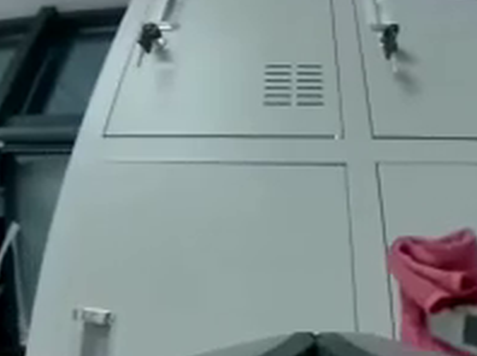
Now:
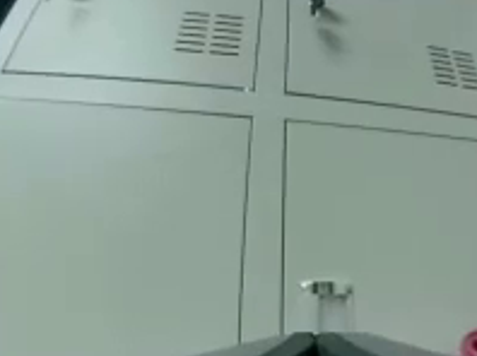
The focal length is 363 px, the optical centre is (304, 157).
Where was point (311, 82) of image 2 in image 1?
[395, 124]
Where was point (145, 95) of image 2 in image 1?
[244, 150]
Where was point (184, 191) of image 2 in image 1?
[293, 239]
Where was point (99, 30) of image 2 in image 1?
[188, 89]
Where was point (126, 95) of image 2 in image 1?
[226, 151]
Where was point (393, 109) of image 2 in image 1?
[473, 142]
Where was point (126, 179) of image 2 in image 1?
[238, 232]
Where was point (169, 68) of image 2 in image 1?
[262, 122]
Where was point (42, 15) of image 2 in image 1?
[132, 79]
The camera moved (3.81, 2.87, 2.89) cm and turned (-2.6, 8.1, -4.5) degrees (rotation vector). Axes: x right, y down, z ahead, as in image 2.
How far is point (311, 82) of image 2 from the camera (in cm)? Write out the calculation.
Same point in image 1: (395, 124)
Lens distortion: small
Without the rotation = (395, 124) rotated by (2.6, -8.1, 4.5) degrees = (345, 113)
Disparity in x = 345 - 311 = 34 px
Pixels from centre = 345 - 304 = 41 px
Depth = (focal length * move right - pixels from centre * move ahead) / disparity = (363 * 3.81 - 41 * 2.89) / 34 = (1383.03 - 118.49) / 34 = 1264.54 / 34 = 37.2 cm
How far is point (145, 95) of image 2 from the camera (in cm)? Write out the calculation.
Same point in image 1: (244, 150)
Lens distortion: too large to triangulate
Depth by eye ~ 32.1 cm
